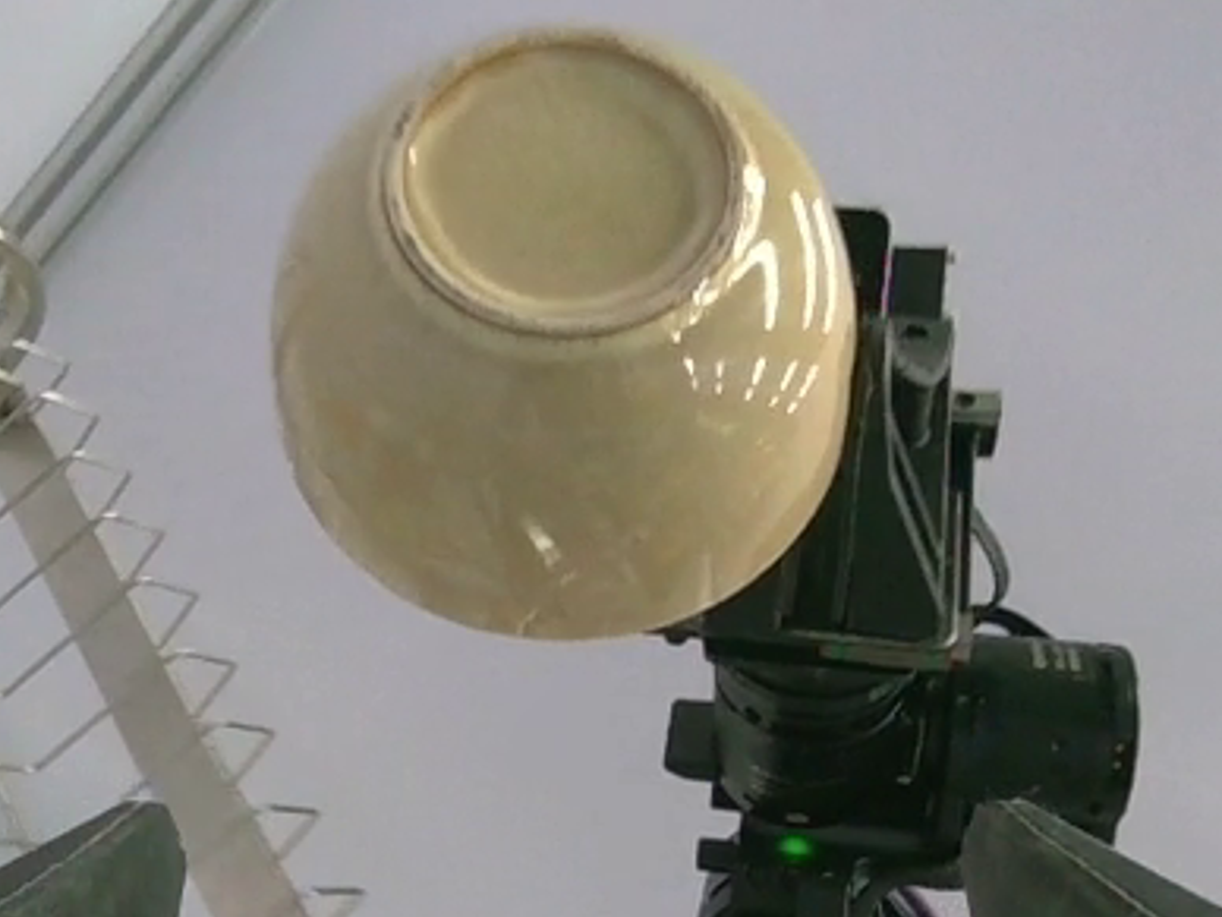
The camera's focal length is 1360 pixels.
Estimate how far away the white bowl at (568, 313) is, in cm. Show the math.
Physical size ≈ 10.2 cm
Edge pixels: (565, 29), (565, 638)
Apparent size = 638 - 29 = 609 px
Distance = focal length · physical size / apparent size = 1360 · 10.2 / 609 = 22.8 cm
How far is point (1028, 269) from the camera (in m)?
0.689
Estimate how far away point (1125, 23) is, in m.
0.666
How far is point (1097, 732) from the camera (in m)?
0.376
